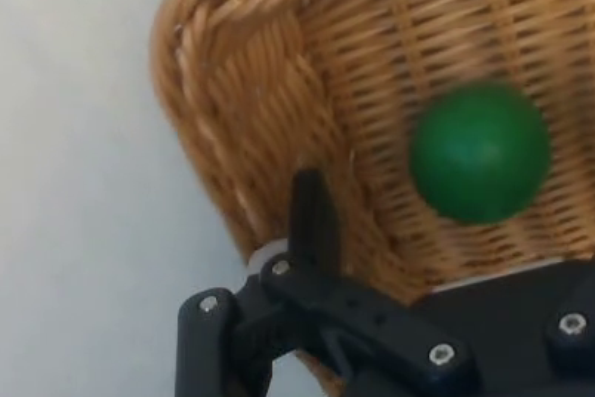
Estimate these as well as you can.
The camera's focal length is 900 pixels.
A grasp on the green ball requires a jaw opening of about 42 mm.
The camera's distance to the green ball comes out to 258 mm.
